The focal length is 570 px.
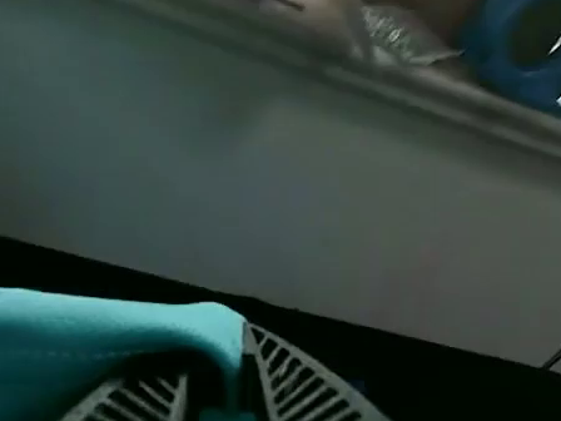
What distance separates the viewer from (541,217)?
0.524 m

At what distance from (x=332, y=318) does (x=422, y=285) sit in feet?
0.351

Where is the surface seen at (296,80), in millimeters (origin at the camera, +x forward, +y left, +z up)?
(454, -12, 102)

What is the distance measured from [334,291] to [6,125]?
0.340 meters

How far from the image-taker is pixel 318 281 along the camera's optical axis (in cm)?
56.9

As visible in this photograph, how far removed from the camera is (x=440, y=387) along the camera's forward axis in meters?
0.607

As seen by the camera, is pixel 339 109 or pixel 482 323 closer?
pixel 339 109

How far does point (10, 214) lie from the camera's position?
0.523 meters

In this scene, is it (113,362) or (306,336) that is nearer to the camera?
(113,362)

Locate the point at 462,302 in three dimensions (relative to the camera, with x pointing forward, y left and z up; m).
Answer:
(0.586, -0.185, -0.094)

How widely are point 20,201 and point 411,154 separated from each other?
1.152 ft

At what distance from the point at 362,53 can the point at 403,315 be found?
28.3 cm

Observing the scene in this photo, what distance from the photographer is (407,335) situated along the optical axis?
24.31 inches

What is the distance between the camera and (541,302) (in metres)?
0.585

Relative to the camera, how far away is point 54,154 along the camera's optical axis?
1.595 ft

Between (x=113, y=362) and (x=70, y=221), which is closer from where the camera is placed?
(x=113, y=362)

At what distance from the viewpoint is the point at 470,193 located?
510mm

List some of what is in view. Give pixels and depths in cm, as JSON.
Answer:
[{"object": "pale wall", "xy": [233, 172], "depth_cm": 49.7}]
